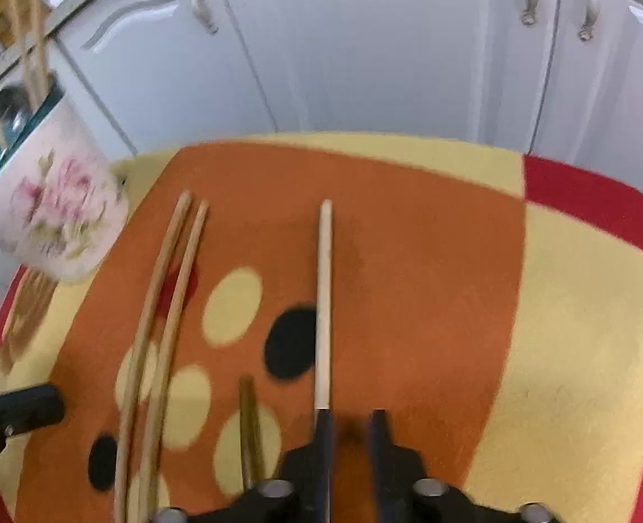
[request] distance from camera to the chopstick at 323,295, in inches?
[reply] 6.1 in
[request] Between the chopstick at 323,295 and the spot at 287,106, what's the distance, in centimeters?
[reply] 51.5 cm
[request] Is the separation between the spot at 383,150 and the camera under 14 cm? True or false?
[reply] false
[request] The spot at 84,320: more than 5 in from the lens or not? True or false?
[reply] true
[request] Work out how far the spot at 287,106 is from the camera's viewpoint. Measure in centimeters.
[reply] 57.2 cm
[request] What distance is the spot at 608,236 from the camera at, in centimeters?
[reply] 14.1 cm
